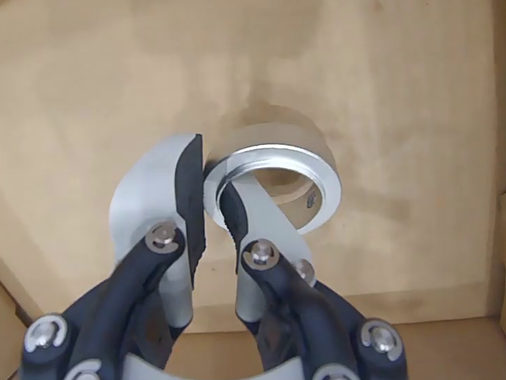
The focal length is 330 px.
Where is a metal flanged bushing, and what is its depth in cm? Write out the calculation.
Location: (293, 162)
Edge pixels: (205, 172), (340, 181)
Apparent span = sqrt((340 - 205)^2 + (181 - 172)^2) = 135 px
True span ≈ 4.8 cm
Distance from the camera = focal length * true span / apparent span = 330 * 4.8 / 135 = 11.7 cm
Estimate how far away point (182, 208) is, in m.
0.102
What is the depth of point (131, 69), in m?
0.138
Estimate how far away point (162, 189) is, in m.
0.100
